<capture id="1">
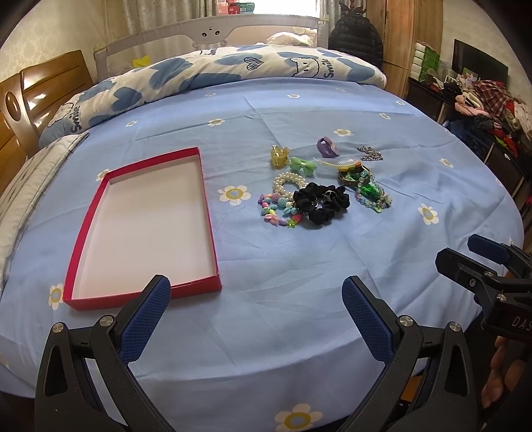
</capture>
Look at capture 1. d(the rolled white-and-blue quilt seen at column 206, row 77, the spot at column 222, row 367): 972 mm
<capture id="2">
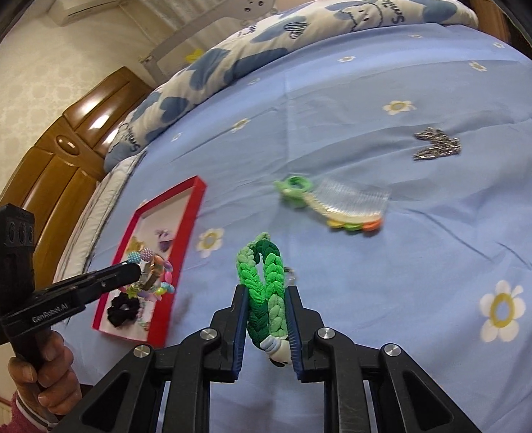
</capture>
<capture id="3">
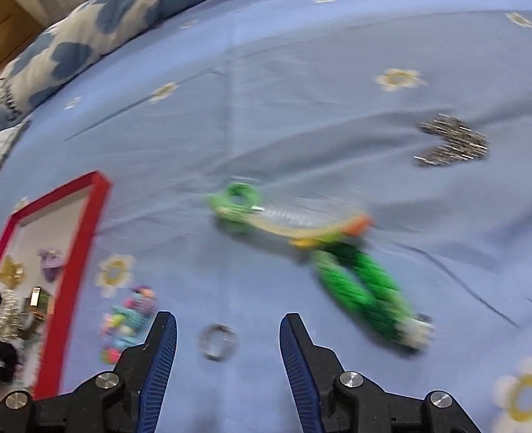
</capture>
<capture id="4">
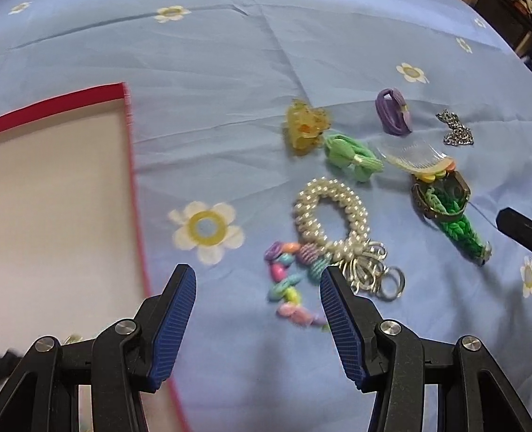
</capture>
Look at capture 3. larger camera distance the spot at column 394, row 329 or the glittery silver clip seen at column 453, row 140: the glittery silver clip seen at column 453, row 140
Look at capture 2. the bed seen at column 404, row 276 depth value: 144 mm
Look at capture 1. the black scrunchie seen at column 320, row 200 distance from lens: 285 mm
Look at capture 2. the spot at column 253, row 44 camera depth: 654 mm
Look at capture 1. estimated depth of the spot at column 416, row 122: 567 mm
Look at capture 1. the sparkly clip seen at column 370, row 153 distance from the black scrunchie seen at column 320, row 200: 232 mm
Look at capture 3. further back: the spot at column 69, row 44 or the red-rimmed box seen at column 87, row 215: the spot at column 69, row 44
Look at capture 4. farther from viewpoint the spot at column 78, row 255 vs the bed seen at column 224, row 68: the bed seen at column 224, row 68
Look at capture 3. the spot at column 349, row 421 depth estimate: 65 mm
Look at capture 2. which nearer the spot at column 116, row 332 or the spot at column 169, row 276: the spot at column 169, row 276
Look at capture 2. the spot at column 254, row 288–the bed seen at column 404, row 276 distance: 117 mm
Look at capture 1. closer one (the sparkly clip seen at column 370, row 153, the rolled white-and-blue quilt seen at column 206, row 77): the sparkly clip
